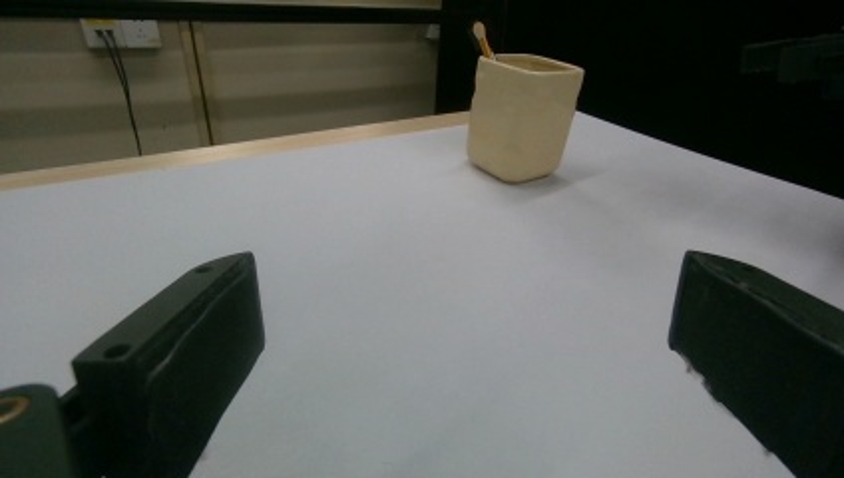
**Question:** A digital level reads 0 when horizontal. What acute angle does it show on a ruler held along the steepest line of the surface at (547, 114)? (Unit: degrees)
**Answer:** 88

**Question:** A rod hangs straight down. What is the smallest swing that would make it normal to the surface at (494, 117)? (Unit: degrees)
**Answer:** 89

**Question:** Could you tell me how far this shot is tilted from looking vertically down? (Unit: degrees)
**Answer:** 58

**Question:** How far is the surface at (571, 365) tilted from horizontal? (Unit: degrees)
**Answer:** 0

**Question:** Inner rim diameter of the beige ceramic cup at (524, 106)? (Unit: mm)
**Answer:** 83

